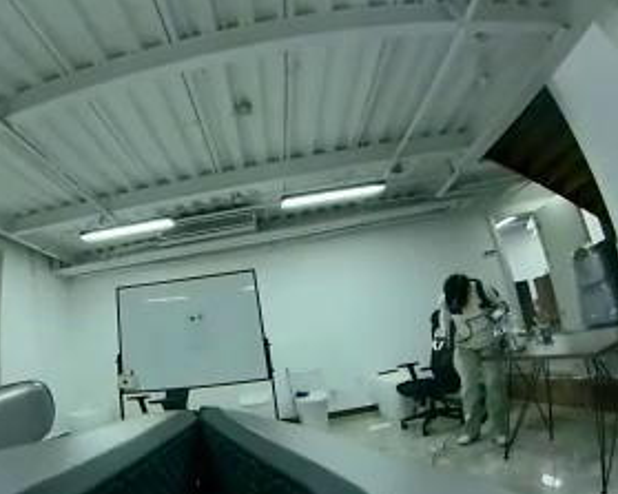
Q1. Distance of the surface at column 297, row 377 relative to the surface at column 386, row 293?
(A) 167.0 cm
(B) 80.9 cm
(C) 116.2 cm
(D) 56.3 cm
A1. A

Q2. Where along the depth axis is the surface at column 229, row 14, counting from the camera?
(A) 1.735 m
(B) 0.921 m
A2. A

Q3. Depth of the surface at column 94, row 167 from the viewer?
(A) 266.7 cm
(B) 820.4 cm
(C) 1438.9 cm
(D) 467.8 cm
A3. A

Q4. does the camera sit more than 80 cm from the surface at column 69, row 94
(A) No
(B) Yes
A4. B

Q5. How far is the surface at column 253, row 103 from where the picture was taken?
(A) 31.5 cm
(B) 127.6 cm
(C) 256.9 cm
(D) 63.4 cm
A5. C

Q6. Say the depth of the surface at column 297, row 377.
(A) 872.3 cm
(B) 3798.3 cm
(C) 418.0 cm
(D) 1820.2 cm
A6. C

